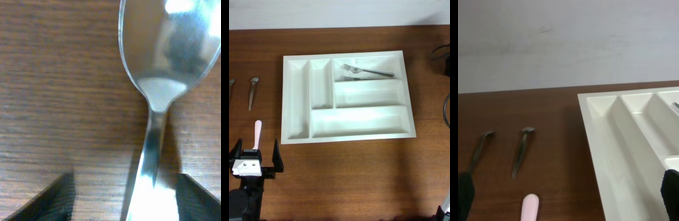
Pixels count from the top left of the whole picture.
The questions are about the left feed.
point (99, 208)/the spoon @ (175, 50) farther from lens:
point (99, 208)
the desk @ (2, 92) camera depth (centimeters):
9.2
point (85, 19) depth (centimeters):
8.4
